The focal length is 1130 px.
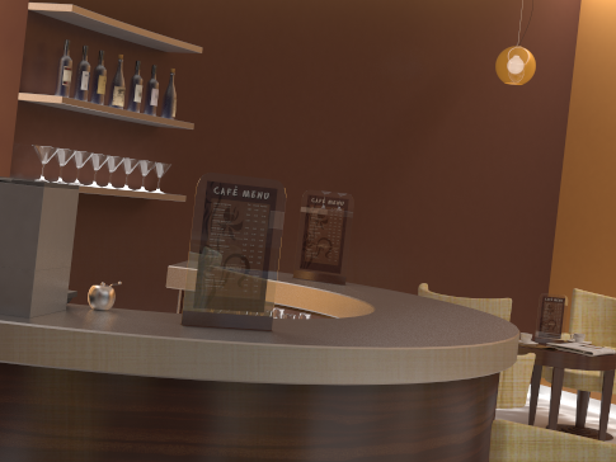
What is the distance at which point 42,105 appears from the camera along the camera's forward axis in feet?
18.6

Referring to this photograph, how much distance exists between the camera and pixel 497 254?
30.6ft

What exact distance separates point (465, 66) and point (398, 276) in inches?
69.3

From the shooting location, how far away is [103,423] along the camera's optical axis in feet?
9.10

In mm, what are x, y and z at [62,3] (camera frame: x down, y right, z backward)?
(-1170, -1258, -5732)

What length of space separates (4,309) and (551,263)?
24.6 feet

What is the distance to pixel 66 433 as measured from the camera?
276 cm

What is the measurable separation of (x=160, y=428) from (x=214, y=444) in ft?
0.48

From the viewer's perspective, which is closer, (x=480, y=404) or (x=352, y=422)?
(x=352, y=422)

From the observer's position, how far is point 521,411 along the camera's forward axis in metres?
8.85

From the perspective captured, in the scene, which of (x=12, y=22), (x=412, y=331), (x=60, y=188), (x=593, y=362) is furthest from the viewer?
(x=593, y=362)

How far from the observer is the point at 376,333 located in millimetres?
3337

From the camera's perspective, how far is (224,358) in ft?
9.15

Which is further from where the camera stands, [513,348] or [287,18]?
[287,18]

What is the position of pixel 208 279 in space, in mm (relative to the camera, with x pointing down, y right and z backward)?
(131, -266, -3024)

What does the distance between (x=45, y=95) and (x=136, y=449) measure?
9.89 ft

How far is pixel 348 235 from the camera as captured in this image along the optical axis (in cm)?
511

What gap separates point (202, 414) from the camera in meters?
2.83

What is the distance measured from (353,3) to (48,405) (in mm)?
5742

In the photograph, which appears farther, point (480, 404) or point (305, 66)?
point (305, 66)

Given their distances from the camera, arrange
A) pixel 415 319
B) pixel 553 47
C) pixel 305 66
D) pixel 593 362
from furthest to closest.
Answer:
1. pixel 553 47
2. pixel 305 66
3. pixel 593 362
4. pixel 415 319

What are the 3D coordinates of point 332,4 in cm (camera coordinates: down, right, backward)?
(-159, 17, -787)

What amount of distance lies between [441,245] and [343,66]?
1765 millimetres
